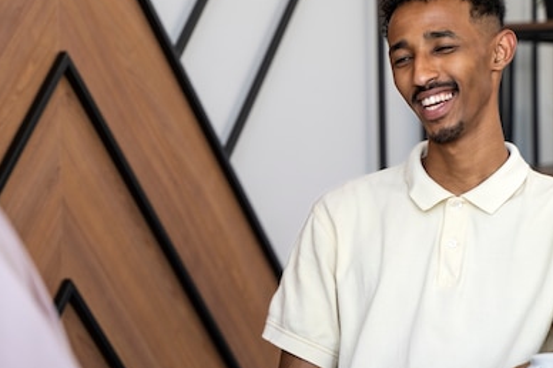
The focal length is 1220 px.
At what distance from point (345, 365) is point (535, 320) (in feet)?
0.84

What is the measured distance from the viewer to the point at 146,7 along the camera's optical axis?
240 centimetres

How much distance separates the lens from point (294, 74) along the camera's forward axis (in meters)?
2.92

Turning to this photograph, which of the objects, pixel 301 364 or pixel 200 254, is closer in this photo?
pixel 301 364

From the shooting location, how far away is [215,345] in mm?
2558

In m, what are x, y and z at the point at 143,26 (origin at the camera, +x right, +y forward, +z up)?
(-0.27, 2.41, 0.31)

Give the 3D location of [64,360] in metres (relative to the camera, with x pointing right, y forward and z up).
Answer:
(-0.12, 0.71, -0.10)

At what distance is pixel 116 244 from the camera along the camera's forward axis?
236 centimetres

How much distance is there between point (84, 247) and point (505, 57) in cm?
89

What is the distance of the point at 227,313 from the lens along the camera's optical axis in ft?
8.49

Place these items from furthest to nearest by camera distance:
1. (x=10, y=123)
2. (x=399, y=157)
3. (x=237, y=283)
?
1. (x=399, y=157)
2. (x=237, y=283)
3. (x=10, y=123)

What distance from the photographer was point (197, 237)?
8.29 ft

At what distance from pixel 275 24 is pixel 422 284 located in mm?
1337

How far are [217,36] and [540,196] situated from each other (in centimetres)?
121

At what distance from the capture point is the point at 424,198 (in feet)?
5.56

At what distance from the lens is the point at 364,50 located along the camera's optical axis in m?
3.12

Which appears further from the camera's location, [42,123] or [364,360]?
[42,123]

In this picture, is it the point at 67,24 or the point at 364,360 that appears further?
the point at 67,24

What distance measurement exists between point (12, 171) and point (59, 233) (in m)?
0.15

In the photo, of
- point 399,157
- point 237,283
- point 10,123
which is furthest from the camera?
point 399,157

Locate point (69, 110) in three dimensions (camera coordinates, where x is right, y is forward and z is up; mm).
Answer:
(-393, 2292, 139)

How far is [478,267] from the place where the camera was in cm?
161

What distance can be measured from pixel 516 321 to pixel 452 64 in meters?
0.41
